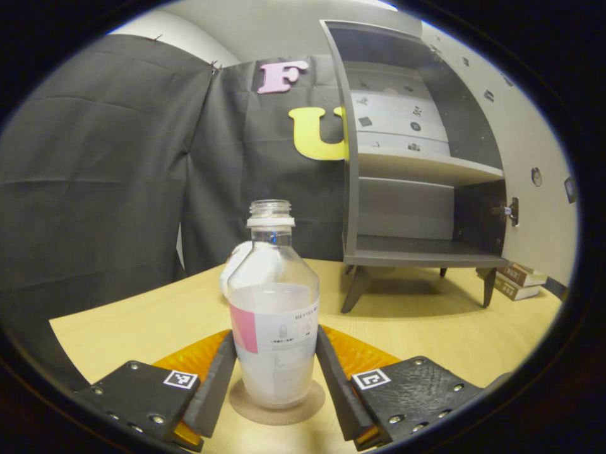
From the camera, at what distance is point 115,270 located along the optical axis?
510mm

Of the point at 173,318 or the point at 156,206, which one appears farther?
the point at 156,206

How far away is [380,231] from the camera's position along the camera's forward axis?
59.3 centimetres

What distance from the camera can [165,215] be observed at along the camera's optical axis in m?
0.73

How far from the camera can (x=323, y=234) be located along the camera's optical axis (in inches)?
31.30

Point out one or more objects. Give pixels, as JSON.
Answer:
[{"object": "coaster", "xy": [278, 415]}]

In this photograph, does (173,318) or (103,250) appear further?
(103,250)

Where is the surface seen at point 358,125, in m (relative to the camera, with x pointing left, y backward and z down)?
(-0.203, -0.597, -0.391)

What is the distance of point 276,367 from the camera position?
3.86 inches

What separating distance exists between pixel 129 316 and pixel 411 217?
0.78 metres

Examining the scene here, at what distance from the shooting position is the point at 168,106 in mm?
662

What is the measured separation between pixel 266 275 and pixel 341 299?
0.39 m

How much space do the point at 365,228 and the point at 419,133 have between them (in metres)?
0.44

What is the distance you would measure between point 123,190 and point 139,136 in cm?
28.6

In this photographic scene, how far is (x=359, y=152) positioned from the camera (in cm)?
32.8

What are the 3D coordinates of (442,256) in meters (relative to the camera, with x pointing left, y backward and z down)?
(-0.281, -0.328, 0.065)

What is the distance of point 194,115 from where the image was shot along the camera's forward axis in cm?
81.2

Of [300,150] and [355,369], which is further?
[300,150]
